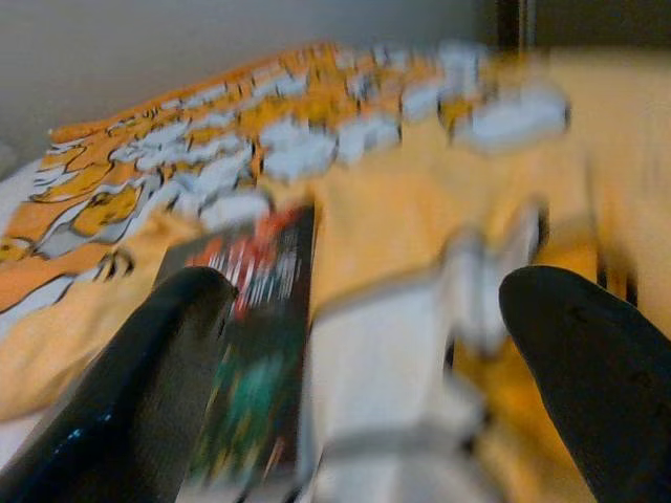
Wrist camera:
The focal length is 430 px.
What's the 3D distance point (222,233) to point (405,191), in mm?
~155 millimetres.

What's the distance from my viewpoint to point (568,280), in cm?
~8.6 centimetres.

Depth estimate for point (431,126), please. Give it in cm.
~49.1 centimetres.

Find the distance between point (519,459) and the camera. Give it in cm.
~14.5 centimetres.

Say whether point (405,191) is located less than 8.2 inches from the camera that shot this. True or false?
False.

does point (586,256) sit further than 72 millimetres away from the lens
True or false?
True.

